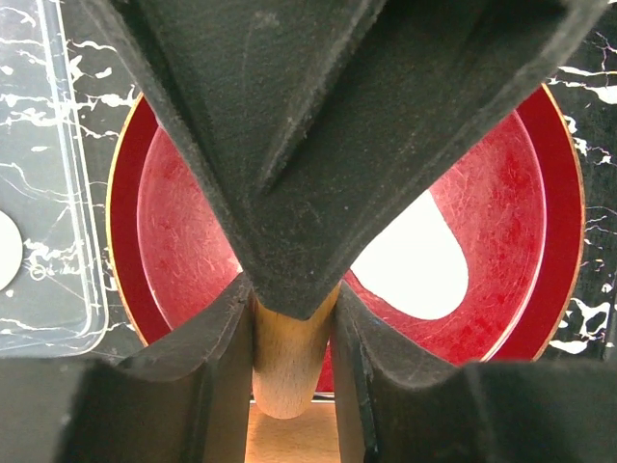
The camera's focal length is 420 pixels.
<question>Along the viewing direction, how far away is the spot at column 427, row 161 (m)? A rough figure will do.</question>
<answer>0.07 metres</answer>
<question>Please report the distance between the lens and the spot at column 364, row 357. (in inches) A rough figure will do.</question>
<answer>3 inches</answer>
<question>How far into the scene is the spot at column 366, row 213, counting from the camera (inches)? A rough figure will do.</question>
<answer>3 inches</answer>
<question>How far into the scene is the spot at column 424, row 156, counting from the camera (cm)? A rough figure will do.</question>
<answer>7 centimetres</answer>
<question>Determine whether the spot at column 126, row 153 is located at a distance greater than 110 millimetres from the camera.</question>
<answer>yes</answer>
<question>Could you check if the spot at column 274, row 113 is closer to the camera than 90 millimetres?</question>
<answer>yes</answer>
